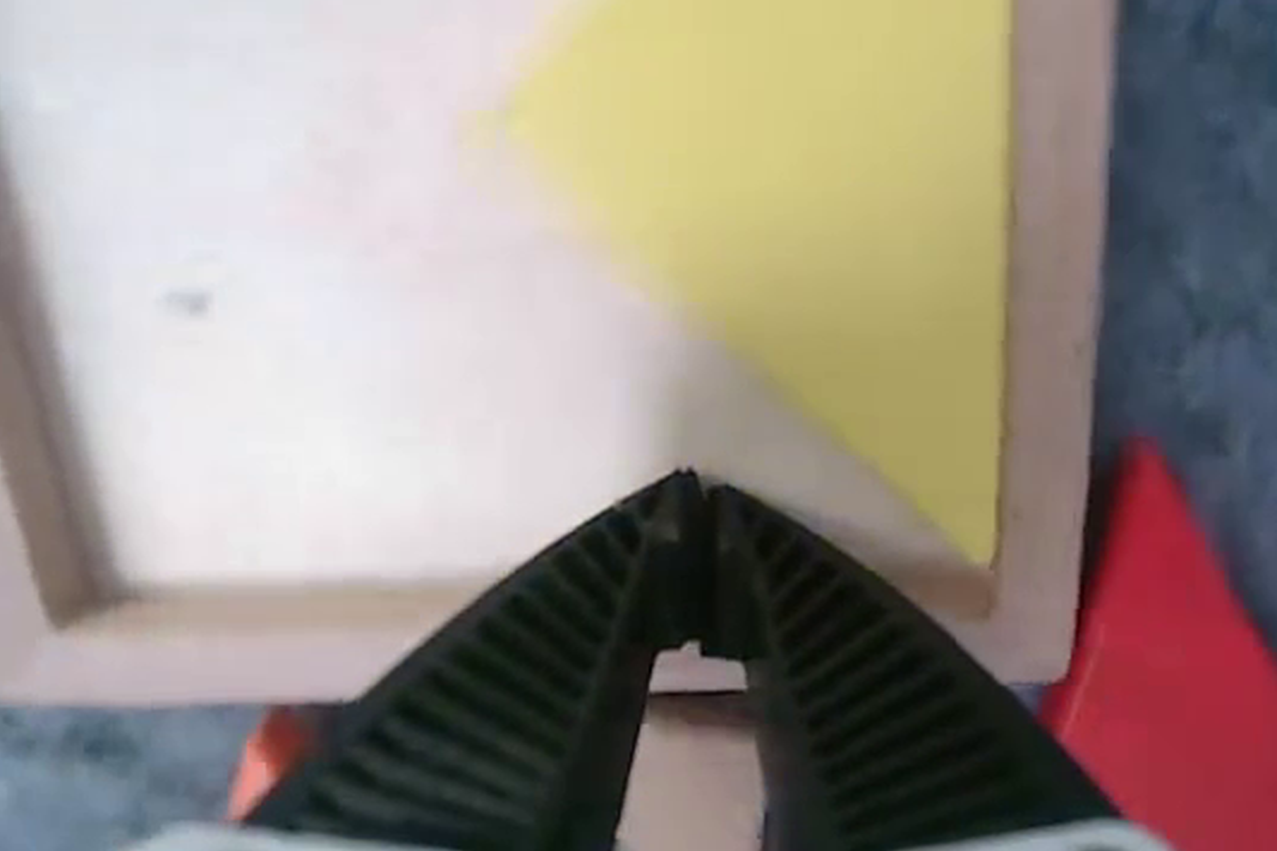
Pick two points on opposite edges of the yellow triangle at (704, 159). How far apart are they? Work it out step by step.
True span: about 4.7 cm
Edges: (534, 157), (1009, 164)
Apparent span = sqrt((1009 - 534)^2 + (164 - 157)^2) = 475 px
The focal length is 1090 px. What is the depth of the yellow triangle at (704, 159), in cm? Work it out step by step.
Distance from the camera = focal length * true span / apparent span = 1090 * 4.7 / 475 = 10.8 cm
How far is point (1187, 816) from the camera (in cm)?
12.7
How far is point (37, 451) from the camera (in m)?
0.120
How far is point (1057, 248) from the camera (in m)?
0.107
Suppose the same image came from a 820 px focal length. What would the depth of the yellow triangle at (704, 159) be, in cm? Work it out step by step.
Distance from the camera = focal length * true span / apparent span = 820 * 4.7 / 475 = 8.1 cm
